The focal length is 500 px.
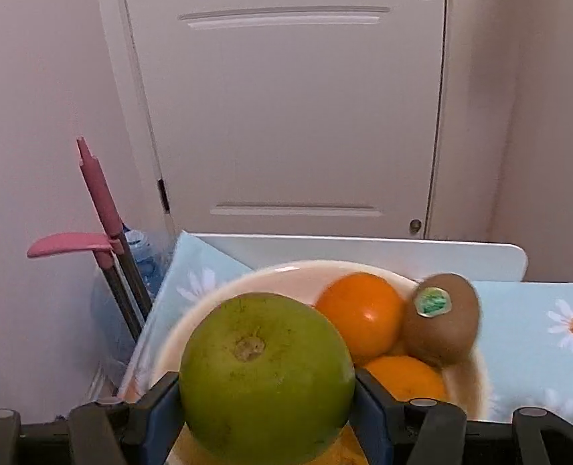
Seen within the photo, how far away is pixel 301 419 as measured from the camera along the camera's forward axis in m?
0.117

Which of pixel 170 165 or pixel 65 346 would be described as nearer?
pixel 65 346

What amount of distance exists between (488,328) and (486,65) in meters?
0.959

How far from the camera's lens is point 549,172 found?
0.941m

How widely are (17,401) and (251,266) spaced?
70.9cm

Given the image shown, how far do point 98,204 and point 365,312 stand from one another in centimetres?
32.1

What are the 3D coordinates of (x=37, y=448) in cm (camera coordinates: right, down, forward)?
(-5.1, 4.4, 8.6)

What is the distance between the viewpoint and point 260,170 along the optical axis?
1369mm

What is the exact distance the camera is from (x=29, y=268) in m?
0.886

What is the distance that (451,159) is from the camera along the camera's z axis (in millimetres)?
1277

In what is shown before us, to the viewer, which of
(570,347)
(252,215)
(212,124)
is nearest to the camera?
(570,347)

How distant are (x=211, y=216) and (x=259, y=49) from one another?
538mm

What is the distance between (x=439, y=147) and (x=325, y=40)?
1.333ft

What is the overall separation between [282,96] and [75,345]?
781mm

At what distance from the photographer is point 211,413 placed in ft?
0.385

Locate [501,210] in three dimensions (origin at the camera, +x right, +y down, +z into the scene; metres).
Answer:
(0.587, -0.067, 1.278)

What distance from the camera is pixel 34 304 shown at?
90.1cm

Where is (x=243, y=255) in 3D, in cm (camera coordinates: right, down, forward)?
(-3.3, 1.8, 38.9)

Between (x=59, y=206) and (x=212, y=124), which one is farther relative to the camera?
(x=212, y=124)

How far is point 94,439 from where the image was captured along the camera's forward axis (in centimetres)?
8.3

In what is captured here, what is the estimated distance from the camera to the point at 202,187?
1422mm

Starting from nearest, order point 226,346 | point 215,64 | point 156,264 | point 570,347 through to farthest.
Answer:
point 226,346, point 570,347, point 156,264, point 215,64

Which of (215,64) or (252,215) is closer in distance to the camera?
(215,64)
